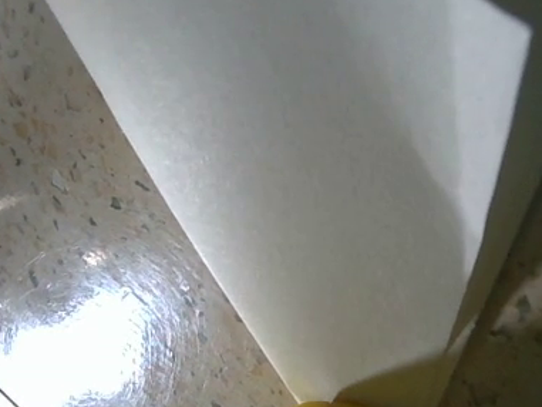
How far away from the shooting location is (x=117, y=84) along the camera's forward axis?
97 millimetres

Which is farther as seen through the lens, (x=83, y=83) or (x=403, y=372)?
(x=83, y=83)

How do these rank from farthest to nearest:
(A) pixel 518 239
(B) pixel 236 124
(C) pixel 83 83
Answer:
(C) pixel 83 83, (B) pixel 236 124, (A) pixel 518 239

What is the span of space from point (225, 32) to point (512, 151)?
0.042m

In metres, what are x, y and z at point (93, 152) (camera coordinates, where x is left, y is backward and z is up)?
(0.033, -0.109, 0.009)

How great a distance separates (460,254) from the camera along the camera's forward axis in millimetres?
65

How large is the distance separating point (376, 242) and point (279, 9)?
0.032m

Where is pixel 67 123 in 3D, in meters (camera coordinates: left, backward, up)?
(0.039, -0.111, 0.015)

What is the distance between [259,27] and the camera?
0.073 metres

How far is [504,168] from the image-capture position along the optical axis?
0.191ft

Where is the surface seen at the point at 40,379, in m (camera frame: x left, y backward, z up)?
(0.066, -0.165, -0.051)

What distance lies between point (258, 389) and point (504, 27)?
0.246 ft

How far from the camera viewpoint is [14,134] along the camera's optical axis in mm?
126

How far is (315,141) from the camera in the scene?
0.240 ft

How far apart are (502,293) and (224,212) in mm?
45

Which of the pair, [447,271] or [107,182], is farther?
[107,182]

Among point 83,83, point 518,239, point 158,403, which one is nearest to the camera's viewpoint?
point 518,239

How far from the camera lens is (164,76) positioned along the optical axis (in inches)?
3.50

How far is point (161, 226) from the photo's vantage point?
10.4 centimetres

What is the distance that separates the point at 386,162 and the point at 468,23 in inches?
0.74

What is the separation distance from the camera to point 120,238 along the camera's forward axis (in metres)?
0.114

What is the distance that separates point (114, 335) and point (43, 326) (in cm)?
3.3

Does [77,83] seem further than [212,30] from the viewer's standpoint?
Yes
